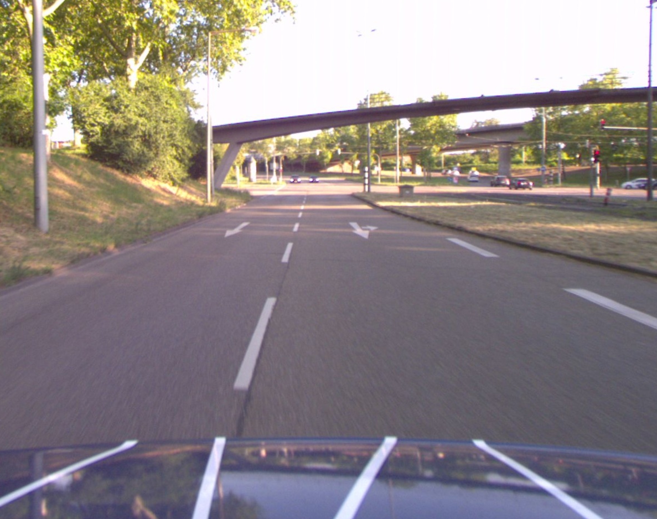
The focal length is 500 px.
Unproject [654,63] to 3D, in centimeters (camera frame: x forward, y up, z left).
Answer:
(2749, 978, -1536)

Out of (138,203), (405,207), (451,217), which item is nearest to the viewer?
(451,217)

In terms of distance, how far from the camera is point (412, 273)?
29.4ft

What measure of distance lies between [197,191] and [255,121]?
890 centimetres

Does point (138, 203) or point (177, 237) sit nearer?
point (177, 237)

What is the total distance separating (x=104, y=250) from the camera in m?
10.5

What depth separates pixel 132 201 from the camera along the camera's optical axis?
20.0 m

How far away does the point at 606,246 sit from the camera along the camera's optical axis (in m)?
11.0

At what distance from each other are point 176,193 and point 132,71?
25.2 ft

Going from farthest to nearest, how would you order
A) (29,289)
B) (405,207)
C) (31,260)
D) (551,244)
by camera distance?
(405,207) → (551,244) → (31,260) → (29,289)

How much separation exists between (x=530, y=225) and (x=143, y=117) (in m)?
19.1

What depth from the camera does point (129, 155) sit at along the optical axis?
24390 millimetres

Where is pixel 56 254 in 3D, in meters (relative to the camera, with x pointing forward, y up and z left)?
(9.81, 0.04, 5.78)

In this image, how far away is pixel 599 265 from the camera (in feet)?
31.2

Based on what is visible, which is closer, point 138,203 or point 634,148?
point 138,203

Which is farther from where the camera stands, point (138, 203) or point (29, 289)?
point (138, 203)

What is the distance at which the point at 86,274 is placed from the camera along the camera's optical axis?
8739mm

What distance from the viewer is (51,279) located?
779cm

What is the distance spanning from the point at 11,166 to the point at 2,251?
8.54 metres

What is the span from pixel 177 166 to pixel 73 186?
10.9 metres

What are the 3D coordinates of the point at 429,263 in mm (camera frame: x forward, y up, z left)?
(9969, -9, -1699)

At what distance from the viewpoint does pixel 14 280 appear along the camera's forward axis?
705 cm

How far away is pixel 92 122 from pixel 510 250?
804 inches
